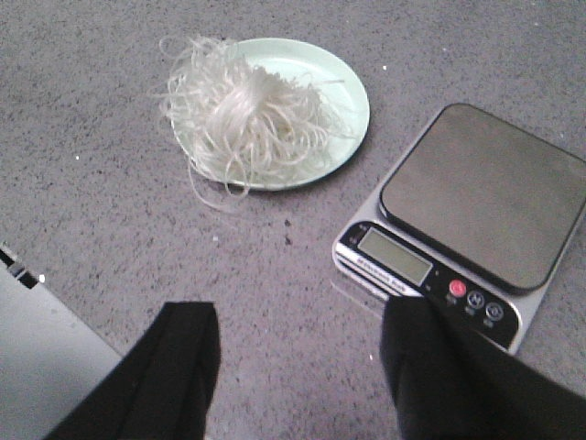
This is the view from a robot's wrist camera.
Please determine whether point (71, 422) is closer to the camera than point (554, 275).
Yes
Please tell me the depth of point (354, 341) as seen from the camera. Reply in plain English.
0.337 metres, roughly.
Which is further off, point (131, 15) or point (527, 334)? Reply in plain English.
Probably point (131, 15).
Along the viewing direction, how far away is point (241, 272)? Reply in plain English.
Estimated at 0.364 metres.
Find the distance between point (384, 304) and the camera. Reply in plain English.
The depth is 0.351 metres.
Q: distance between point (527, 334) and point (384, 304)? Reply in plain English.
Estimated: 0.108 metres.
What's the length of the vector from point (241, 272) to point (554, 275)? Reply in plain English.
Looks like 0.252 metres.
